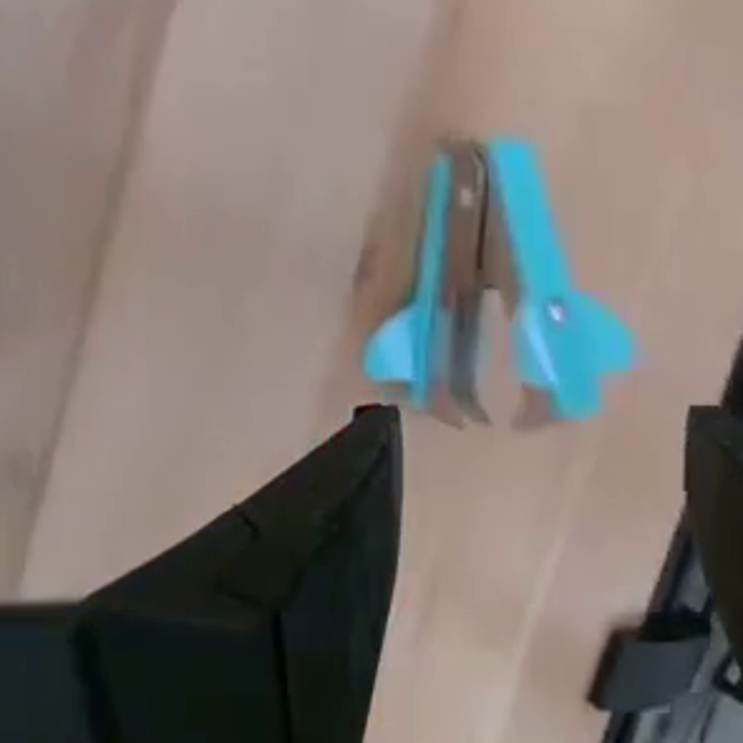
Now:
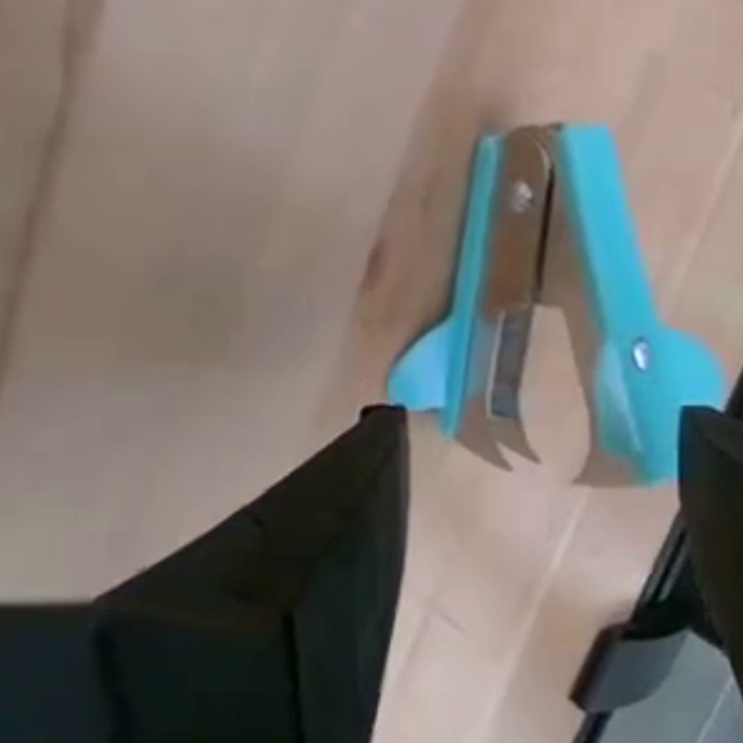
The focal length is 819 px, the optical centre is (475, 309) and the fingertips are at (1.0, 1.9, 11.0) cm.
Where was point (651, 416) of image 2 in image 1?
[569, 363]
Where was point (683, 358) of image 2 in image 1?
[596, 321]
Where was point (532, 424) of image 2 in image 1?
[483, 391]
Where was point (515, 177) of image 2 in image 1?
[460, 185]
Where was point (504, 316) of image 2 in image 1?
[457, 299]
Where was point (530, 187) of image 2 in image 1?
[470, 191]
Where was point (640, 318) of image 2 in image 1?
[555, 282]
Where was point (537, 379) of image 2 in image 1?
[485, 351]
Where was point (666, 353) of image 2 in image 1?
[580, 314]
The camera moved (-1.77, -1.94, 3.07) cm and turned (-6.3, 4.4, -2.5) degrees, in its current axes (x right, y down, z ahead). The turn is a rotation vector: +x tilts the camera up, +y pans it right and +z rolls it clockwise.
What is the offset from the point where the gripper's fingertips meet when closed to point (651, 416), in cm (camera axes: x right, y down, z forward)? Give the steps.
In image 1: (569, 363)
Lens distortion: small
Corrected for the turn = (569, 363) rotated by (6.3, -4.4, 2.5) degrees = (505, 275)
Shift in x = 505 − 651 = -146 px
Pixels from centre = 505 − 475 = 30 px
Depth = (focal length × move right − pixels from centre × move ahead) / shift = (819 × (-1.77) − 30 × 3.07) / (-146) = (-1449.63 − 92.1) / (-146) = -1541.73 / (-146) = 10.6 cm
Right of the camera = (x − centre x) × depth / focal length = (651 − 475) × 10.6 / 819 = 2.3 cm
Down from the camera = (y − centre y) × depth / focal length = (416 − 309) × 10.6 / 819 = 1.4 cm
Offset = (right, down, depth) − fingertips = (2.3, 1.4, 10.6) − (1.0, 1.9, 11.0) = (1.3, -0.5, -0.4) cm
Would the fingertips close on that exact spot? yes
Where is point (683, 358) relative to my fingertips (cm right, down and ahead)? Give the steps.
In image 1: (596, 321)
Lens distortion: small
Corrected for the turn = (596, 321) rotated by (6.3, -4.4, 2.5) degrees = (534, 235)
Shift in x = 534 − 683 = -149 px
Pixels from centre = 534 − 475 = 59 px
Depth = (focal length × move right − pixels from centre × move ahead) / shift = (819 × (-1.77) − 59 × 3.07) / (-149) = (-1449.63 − 181.13) / (-149) = -1630.76 / (-149) = 10.9 cm
Right of the camera = (x − centre x) × depth / focal length = (683 − 475) × 10.9 / 819 = 2.8 cm
Down from the camera = (y − centre y) × depth / focal length = (358 − 309) × 10.9 / 819 = 0.7 cm
Offset = (right, down, depth) − fingertips = (2.8, 0.7, 10.9) − (1.0, 1.9, 11.0) = (1.8, -1.2, -0.1) cm
Would the fingertips close on that exact spot? maybe
